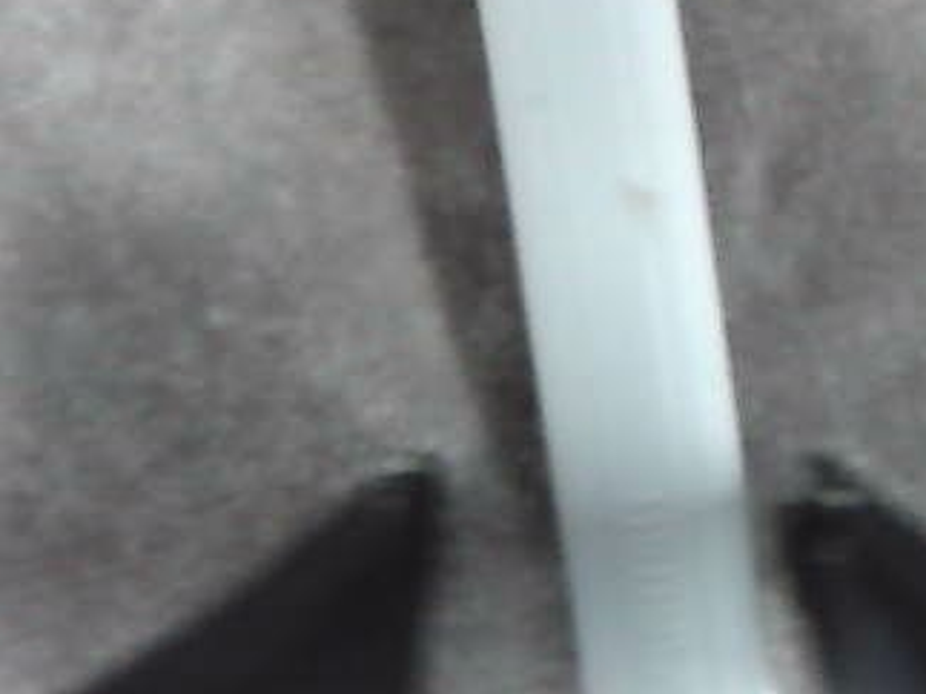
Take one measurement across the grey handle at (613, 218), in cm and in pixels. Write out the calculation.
Physical size ≈ 1.7 cm
Edges: (514, 233), (707, 204)
Size in the image = √((707 - 514)² + (233 - 204)²) = 195 px
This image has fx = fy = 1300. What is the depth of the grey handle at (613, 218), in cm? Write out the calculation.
Depth = focal length · physical size / size in the image = 1300 · 1.7 / 195 = 11.3 cm
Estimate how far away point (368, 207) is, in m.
0.133
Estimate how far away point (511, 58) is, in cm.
11.0
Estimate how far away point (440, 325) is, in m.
0.133
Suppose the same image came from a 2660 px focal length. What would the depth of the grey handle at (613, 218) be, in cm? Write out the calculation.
Depth = focal length · physical size / size in the image = 2660 · 1.7 / 195 = 23.2 cm
